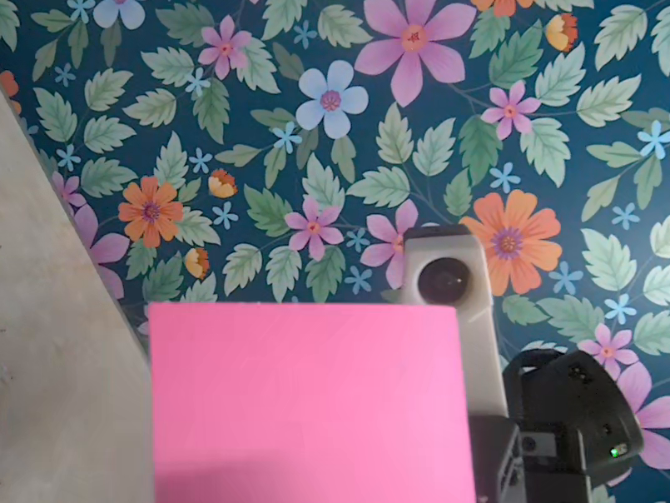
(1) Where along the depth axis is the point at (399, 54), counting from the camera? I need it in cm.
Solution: ~71.1cm
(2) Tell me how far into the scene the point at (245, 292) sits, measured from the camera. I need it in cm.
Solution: ~74.5cm
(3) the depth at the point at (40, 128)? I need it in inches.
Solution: ~27.9in
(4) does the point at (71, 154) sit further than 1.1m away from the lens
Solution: No
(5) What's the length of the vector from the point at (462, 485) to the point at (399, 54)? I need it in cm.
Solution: ~63.4cm
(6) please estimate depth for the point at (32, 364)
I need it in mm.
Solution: ~424mm
